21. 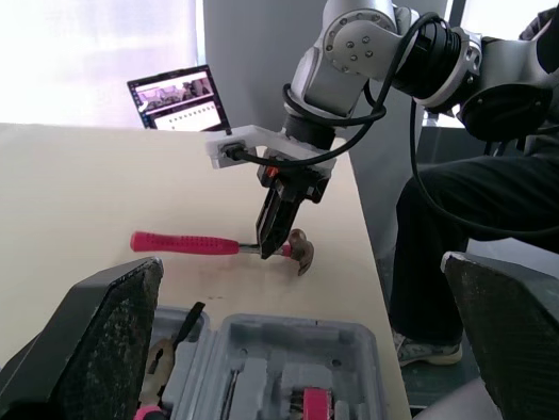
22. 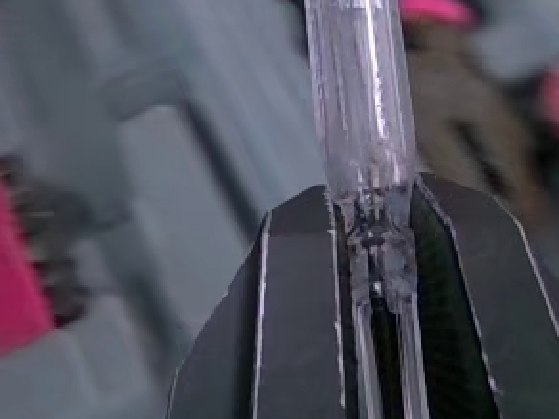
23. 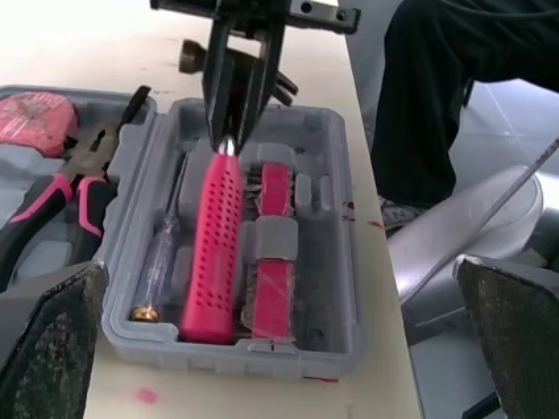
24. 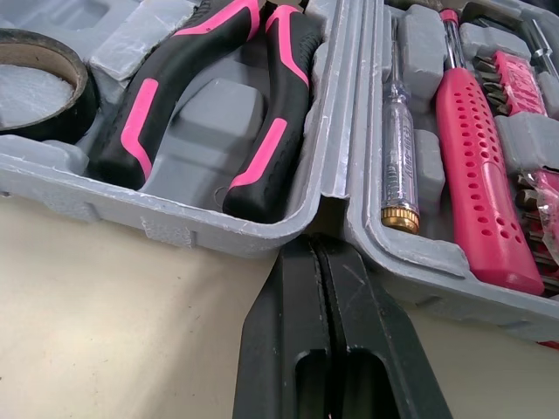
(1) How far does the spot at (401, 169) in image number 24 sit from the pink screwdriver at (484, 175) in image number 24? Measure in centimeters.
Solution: 2.9 cm
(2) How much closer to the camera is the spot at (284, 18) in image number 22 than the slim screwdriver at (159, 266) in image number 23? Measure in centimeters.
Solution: 6.1 cm
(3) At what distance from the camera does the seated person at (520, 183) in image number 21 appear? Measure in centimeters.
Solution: 98.2 cm
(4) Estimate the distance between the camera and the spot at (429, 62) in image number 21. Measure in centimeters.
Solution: 33.1 cm
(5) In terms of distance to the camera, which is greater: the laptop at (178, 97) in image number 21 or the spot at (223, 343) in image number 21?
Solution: the laptop at (178, 97) in image number 21
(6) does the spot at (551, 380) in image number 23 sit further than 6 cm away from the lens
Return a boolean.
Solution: true
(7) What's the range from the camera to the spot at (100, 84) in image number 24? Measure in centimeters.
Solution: 10.1 cm
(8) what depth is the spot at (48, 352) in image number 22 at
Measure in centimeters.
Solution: 16.6 cm
